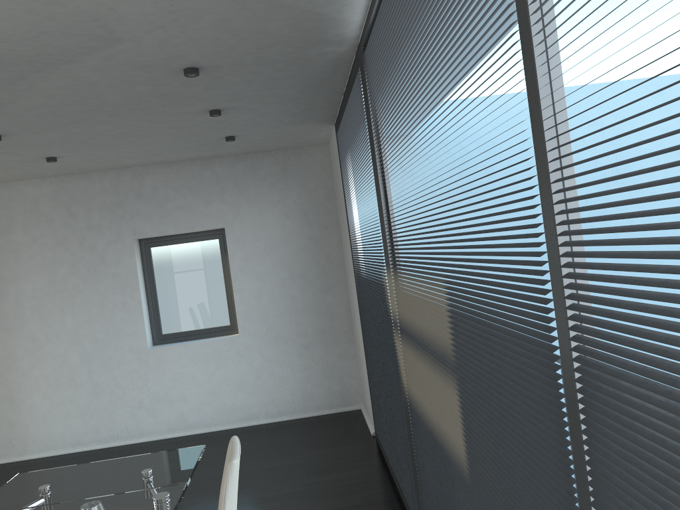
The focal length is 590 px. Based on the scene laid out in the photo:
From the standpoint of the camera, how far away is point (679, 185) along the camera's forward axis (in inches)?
27.9

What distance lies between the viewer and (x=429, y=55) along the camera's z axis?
1739mm

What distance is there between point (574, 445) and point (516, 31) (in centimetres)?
79

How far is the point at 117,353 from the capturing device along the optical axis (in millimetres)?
5808

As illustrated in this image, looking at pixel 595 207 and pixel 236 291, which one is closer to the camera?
pixel 595 207

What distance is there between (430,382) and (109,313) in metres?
4.34

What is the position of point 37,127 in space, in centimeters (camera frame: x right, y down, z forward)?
(-200, -84, 389)

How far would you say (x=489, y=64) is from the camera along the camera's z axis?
53.1 inches

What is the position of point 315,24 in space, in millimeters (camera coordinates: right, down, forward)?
(-113, -1077, 2749)

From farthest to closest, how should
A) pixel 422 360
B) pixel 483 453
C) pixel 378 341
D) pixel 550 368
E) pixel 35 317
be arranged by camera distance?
pixel 35 317, pixel 378 341, pixel 422 360, pixel 483 453, pixel 550 368

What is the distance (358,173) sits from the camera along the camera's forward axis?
3968 mm

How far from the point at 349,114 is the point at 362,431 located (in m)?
2.84

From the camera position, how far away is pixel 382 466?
436cm

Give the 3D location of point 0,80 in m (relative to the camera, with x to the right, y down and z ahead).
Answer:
(-1.70, -0.87, 2.94)

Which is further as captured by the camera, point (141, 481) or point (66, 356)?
point (66, 356)

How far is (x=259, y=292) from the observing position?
5907 mm

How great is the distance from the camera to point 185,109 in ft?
12.9

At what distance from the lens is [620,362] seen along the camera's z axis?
90cm

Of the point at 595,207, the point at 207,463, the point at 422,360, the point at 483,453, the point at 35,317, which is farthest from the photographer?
the point at 35,317

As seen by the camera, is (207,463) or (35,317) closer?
(207,463)

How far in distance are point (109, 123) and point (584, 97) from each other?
375 centimetres

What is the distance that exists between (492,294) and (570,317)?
1.66 feet

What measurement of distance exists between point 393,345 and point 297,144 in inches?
119
